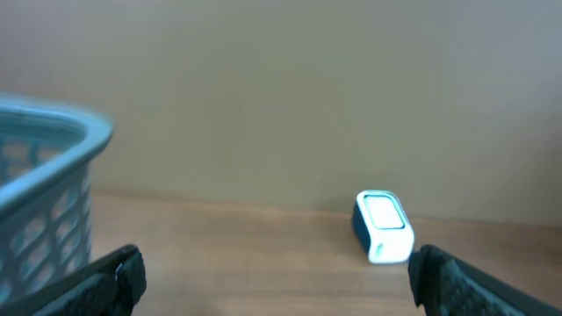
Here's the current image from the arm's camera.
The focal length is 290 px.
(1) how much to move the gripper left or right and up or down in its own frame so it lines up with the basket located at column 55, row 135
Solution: left 22.3 cm; down 2.9 cm
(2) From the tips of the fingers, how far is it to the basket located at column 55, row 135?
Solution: around 29.3 cm
